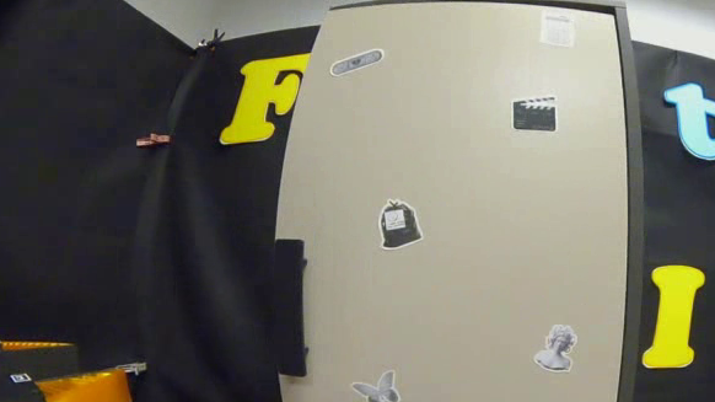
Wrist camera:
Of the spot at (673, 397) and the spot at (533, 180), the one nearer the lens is the spot at (533, 180).
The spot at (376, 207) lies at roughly 314 mm from the camera.
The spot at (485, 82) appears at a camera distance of 311 mm.
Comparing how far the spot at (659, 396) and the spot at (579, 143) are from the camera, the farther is the spot at (659, 396).
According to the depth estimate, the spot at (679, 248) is 641 mm from the camera.
